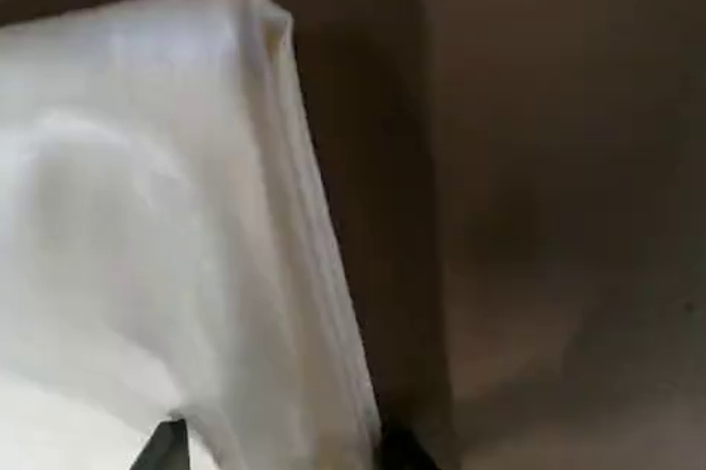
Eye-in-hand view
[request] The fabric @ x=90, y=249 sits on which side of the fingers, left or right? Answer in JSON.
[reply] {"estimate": "left"}
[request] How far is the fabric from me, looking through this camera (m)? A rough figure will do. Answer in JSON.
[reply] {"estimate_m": 0.11}
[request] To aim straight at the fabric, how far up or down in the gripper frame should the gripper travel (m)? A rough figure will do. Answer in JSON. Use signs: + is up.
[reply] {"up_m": 0.06}
